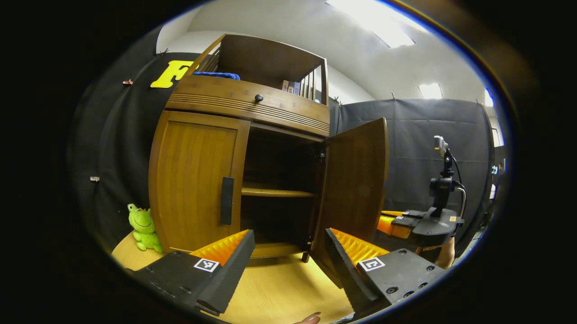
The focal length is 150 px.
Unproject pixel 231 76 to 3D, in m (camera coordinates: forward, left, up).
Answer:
(0.405, 0.198, 0.357)

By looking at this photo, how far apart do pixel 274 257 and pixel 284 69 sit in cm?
115.9

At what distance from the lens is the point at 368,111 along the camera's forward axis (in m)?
1.126

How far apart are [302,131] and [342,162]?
174mm

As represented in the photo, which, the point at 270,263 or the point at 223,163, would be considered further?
the point at 270,263

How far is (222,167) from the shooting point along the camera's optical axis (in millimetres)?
363

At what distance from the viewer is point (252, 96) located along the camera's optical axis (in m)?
0.396

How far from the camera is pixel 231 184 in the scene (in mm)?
348

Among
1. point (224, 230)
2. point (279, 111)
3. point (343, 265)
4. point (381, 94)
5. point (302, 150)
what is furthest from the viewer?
point (381, 94)

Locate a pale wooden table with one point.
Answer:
[279,292]

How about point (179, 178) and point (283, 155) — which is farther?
point (283, 155)

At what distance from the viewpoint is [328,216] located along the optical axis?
42.0 centimetres

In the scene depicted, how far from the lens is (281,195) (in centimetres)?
43.8

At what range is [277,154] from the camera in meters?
0.764

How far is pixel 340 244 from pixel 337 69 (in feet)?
8.333

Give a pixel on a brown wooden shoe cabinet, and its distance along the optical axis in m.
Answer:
(243, 99), 0.385 m

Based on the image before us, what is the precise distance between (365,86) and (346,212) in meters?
2.682

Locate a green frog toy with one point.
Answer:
(143, 227)

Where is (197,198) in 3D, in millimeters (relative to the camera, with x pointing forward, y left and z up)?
(330, 243, -109)

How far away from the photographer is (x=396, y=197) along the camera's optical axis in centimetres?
78.3
